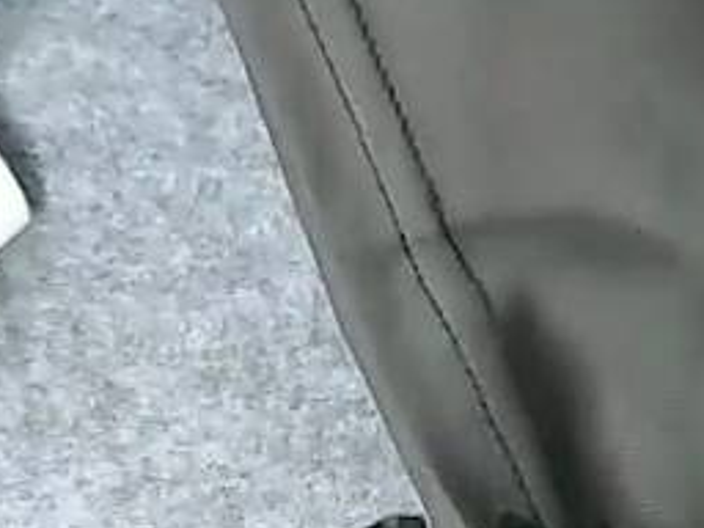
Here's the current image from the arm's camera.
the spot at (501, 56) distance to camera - 18.6 cm.
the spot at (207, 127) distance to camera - 19.4 cm.
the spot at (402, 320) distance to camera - 19.7 cm.
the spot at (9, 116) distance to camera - 19.7 cm.
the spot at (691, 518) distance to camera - 20.3 cm.
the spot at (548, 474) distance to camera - 20.0 cm.
